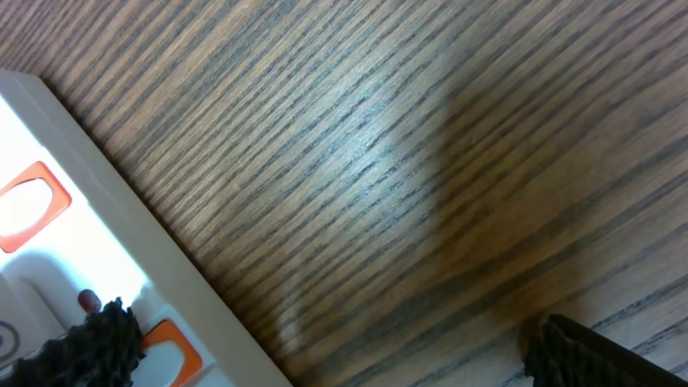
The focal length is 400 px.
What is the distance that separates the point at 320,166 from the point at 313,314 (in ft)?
0.141

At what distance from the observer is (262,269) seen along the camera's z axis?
0.119m

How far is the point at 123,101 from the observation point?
123 millimetres

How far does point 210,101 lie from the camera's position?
116 mm

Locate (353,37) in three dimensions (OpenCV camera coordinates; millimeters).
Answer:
(3, -41, 104)

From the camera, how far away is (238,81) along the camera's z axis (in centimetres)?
11.3

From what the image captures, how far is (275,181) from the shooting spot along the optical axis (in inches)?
4.51

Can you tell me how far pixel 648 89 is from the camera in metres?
0.090

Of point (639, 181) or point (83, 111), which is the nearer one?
point (639, 181)

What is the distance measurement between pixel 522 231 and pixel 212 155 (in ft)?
0.288

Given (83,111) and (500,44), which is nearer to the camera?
(500,44)

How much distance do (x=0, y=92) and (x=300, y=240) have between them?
0.092 m

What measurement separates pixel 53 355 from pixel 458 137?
0.313 ft

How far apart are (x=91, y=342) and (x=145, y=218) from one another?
4.8 cm

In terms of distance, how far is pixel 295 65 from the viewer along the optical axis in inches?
4.29

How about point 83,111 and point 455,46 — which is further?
point 83,111

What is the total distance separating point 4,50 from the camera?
131mm

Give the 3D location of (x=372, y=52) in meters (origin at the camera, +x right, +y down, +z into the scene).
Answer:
(0.007, -0.037, 0.104)

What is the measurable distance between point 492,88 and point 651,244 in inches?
2.07

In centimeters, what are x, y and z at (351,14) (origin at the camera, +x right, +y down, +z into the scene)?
(0.2, -4.7, 10.4)

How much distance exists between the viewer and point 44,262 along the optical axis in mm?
105
